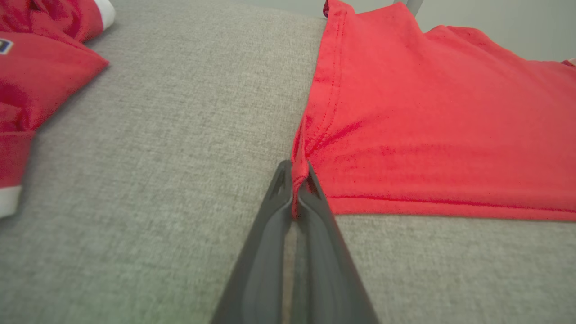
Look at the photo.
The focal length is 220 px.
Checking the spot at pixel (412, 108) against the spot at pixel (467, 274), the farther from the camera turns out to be the spot at pixel (412, 108).
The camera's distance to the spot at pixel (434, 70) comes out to 17 cm.
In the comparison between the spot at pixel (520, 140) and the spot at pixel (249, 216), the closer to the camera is the spot at pixel (249, 216).
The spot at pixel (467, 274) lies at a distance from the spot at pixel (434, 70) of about 15 cm.
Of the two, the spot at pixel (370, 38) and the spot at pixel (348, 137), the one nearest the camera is the spot at pixel (348, 137).
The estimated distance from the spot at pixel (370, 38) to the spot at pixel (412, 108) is 9 cm.
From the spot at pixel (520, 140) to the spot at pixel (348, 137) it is 12 cm.
